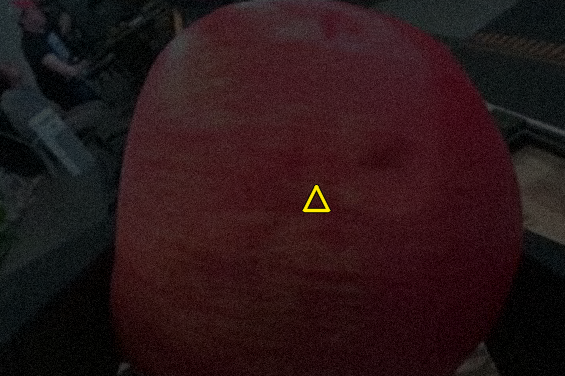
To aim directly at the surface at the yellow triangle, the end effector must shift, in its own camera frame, up.
